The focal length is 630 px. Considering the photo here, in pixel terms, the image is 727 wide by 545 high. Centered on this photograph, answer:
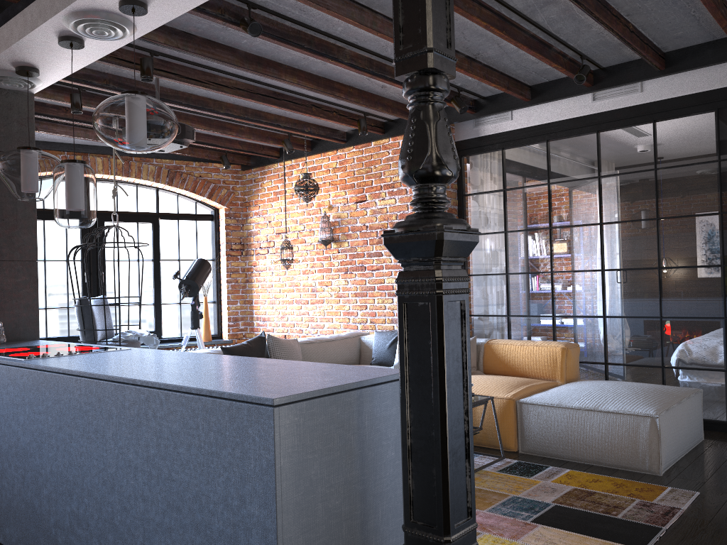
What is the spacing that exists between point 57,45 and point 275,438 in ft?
8.80

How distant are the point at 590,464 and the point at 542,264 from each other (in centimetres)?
202

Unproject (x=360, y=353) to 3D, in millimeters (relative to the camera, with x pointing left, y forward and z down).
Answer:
(31, 6017, 738)

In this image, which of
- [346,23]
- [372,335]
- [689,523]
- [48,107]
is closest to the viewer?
[689,523]

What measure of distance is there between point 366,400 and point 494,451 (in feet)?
8.41

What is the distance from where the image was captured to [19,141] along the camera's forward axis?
395 centimetres

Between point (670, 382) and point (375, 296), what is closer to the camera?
point (670, 382)

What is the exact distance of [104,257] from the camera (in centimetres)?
711

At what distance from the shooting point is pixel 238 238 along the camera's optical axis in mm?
7668

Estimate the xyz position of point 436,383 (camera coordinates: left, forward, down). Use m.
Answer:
(-0.19, 1.62, 0.27)

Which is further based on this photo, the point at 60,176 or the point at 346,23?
the point at 346,23

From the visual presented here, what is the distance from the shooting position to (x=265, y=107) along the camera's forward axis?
220 inches

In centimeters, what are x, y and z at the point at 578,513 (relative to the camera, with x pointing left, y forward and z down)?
(-102, 299, 113)

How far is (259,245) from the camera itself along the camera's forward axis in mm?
7522

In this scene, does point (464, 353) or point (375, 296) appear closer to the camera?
point (464, 353)

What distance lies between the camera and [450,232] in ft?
5.28

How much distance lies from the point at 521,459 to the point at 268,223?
4418 millimetres

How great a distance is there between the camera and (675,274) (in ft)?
15.4

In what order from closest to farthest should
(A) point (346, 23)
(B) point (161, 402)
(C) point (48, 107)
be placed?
(B) point (161, 402) < (A) point (346, 23) < (C) point (48, 107)

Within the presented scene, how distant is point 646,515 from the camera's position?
2943 millimetres

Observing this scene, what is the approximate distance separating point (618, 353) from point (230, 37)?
146 inches

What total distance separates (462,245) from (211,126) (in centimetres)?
473

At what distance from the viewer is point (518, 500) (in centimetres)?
319
